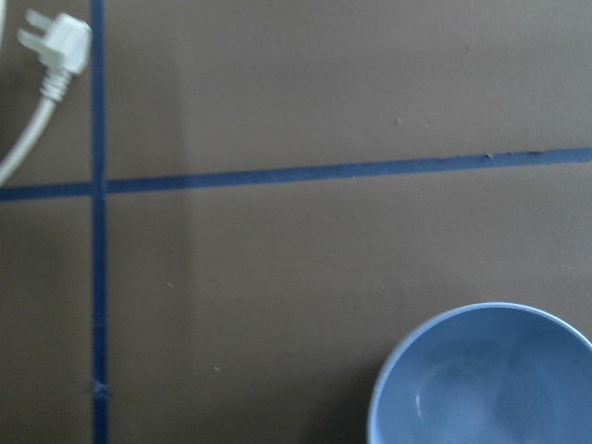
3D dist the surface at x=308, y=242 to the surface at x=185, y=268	8.4 centimetres
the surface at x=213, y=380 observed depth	28.3 centimetres
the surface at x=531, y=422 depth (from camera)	27.0 centimetres
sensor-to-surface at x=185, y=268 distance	29.1 centimetres
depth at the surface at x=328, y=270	28.9 centimetres
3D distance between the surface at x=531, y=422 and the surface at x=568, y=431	2.0 centimetres
